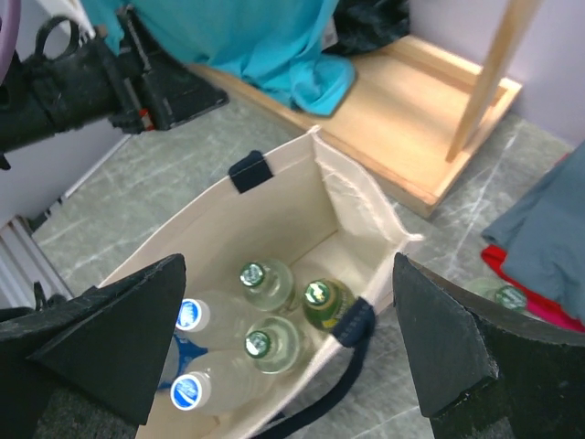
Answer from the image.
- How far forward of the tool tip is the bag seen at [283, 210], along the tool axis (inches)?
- 7.5 inches
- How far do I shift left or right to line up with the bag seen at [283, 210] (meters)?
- left 0.014 meters
